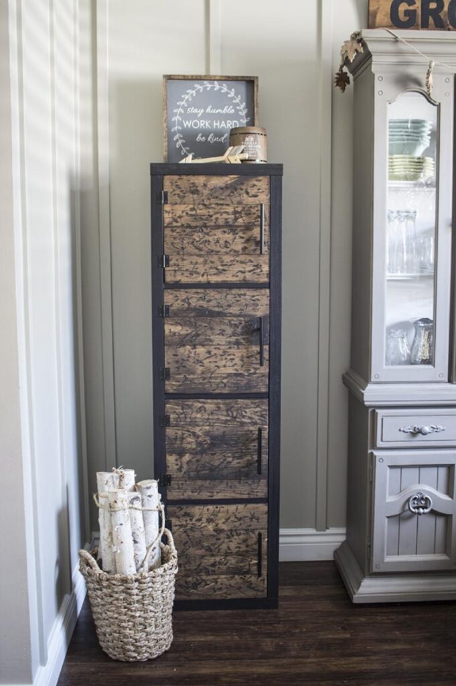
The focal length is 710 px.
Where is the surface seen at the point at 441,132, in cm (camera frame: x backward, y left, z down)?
(-254, -77, -75)

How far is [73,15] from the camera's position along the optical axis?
2736 mm

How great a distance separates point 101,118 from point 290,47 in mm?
811

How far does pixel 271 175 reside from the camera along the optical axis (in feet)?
8.11

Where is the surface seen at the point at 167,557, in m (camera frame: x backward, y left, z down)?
(-2.46, 0.21, 0.75)

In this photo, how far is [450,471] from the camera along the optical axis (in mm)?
2666

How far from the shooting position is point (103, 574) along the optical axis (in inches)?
89.4

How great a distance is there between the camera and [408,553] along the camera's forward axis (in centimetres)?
269

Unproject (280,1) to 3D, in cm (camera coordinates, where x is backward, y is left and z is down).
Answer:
(-283, -21, -136)

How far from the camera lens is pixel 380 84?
251cm

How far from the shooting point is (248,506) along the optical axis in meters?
2.61

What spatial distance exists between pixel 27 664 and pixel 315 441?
1.48m

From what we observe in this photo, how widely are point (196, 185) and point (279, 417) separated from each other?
88cm

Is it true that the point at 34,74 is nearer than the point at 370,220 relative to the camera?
Yes

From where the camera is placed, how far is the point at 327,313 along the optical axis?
2971 millimetres

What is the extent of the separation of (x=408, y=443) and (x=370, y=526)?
35 centimetres

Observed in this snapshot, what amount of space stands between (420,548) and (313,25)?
6.89 feet

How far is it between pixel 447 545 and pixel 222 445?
95 cm

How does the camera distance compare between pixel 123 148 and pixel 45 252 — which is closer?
pixel 45 252

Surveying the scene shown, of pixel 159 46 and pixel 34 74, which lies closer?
pixel 34 74

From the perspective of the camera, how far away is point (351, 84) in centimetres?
286
